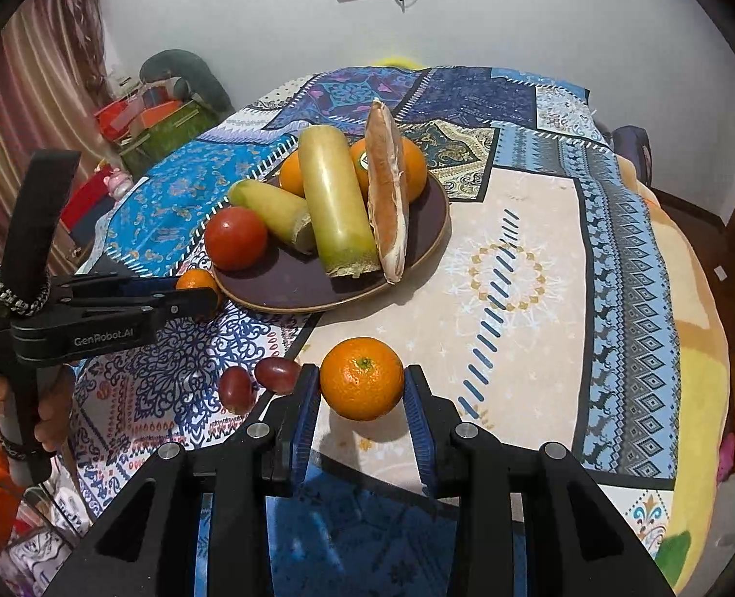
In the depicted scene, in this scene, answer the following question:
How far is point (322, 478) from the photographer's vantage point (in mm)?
126

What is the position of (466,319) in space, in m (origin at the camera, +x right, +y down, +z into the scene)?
(0.059, 0.012, 0.172)

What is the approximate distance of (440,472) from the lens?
63 millimetres

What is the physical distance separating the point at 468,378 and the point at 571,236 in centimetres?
14.6

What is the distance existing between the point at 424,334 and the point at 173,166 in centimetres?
43.8

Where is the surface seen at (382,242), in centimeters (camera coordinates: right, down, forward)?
(0.9, -3.2, 17.2)

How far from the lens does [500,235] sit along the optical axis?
20.4 centimetres

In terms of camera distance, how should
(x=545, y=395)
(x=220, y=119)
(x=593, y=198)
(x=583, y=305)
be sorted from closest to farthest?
(x=545, y=395)
(x=583, y=305)
(x=593, y=198)
(x=220, y=119)

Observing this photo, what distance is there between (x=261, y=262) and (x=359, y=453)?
15.8cm

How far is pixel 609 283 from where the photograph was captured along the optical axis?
0.536 feet

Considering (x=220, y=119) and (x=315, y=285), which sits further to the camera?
(x=220, y=119)

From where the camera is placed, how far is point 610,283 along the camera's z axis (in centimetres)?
16.3

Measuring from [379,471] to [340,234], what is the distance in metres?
0.129

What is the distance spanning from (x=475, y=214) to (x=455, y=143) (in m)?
0.142

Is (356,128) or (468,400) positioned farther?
(356,128)

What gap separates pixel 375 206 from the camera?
17.7cm

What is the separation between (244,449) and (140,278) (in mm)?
183

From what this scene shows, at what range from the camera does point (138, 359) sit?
0.182 m

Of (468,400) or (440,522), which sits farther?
(468,400)

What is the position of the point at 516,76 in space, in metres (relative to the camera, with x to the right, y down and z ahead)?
(0.266, -0.390, 0.373)

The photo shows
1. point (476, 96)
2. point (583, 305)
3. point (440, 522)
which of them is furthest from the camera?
point (476, 96)

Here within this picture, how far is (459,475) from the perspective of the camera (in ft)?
0.204

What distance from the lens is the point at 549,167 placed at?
262mm
